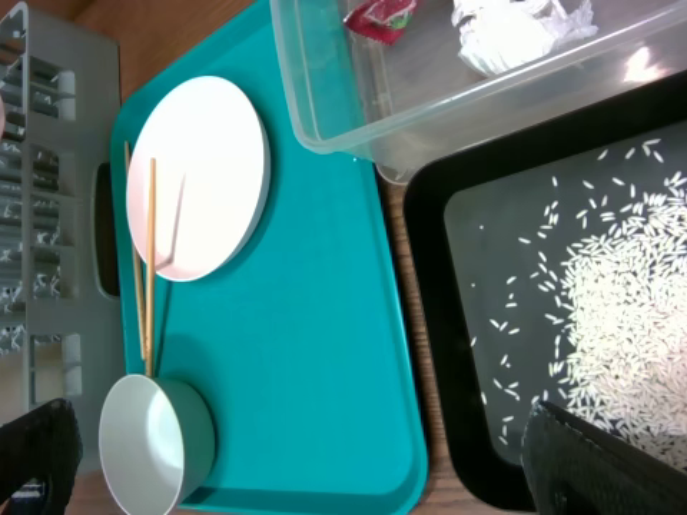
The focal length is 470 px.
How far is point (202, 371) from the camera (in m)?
0.418
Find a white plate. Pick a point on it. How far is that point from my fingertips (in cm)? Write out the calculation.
Where the fingertips would meet: at (298, 426), depth ≈ 9.5 cm
White plate: at (203, 138), depth ≈ 43.4 cm
Ahead = object depth - fingertip depth = 43.4 - 9.5 = 33.9 cm
Right of the fingertips ≈ -8.9 cm
Down from the fingertips ≈ -14.5 cm
Distance = sqrt(ahead^2 + right^2 + down^2) = sqrt(33.9^2 + (-8.9)^2 + (-14.5)^2) = 37.9 cm
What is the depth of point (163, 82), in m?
0.473
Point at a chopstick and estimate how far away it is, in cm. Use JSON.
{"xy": [136, 258], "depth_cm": 48.1}
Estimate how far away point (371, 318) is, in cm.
32.2
